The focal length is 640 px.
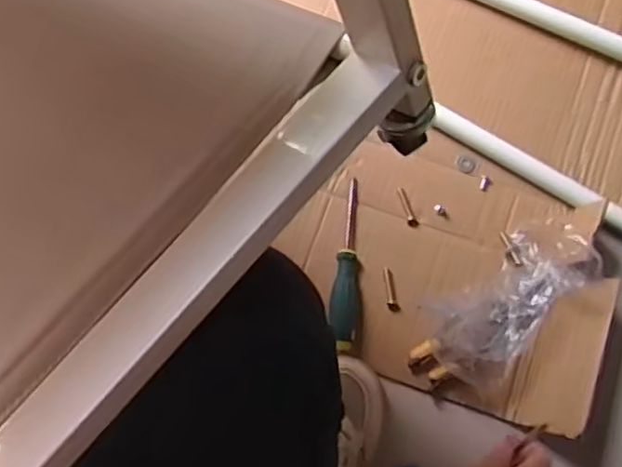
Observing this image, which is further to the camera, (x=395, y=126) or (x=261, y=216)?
(x=395, y=126)

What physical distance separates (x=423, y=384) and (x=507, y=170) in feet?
0.89

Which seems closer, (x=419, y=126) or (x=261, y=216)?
(x=261, y=216)

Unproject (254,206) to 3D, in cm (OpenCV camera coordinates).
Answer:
(-2.5, -1.2, 27.6)

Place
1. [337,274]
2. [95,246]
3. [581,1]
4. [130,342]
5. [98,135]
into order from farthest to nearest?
1. [581,1]
2. [337,274]
3. [98,135]
4. [95,246]
5. [130,342]

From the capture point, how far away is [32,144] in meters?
0.36

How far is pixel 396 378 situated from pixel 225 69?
1.618ft

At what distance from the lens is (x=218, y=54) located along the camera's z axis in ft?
1.14

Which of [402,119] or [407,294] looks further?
[407,294]

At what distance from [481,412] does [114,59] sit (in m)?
0.56

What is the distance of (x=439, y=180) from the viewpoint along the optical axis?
783 millimetres

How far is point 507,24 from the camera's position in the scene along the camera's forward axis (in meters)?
0.81

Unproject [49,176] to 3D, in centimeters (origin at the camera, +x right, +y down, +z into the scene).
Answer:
(-14.0, -3.0, 34.2)

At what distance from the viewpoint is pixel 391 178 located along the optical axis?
2.573 ft

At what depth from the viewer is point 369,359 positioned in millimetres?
760

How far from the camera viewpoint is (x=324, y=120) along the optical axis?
0.29 m

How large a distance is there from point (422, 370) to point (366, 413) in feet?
0.29

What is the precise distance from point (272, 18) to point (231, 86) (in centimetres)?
4.7

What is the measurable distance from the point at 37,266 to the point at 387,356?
19.86 inches

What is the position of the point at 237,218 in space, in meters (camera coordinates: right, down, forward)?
(-0.032, -0.007, 0.276)

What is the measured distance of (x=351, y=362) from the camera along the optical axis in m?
0.69

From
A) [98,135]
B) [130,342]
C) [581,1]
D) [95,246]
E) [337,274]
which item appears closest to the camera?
[130,342]

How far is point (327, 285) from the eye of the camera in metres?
0.73
